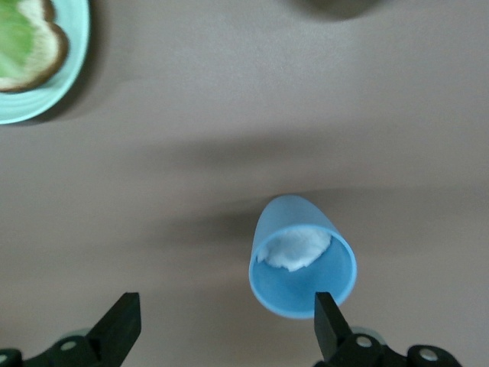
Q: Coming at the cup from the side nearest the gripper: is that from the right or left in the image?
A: Left
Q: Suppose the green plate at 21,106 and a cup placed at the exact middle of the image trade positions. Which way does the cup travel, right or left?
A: Left
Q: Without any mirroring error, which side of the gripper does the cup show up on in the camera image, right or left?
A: Right
